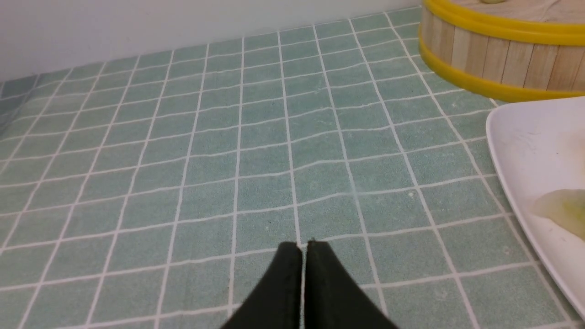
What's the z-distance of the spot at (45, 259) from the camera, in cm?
31.2 cm or so.

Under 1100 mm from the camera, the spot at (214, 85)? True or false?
True.

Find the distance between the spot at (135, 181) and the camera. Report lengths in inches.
The camera is 14.4 in from the spot at (135, 181).

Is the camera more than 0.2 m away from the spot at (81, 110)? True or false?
True.

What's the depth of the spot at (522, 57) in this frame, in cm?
The camera is 34.6 cm from the spot at (522, 57).

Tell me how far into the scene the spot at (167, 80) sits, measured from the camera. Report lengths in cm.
Maybe 49.8 cm.

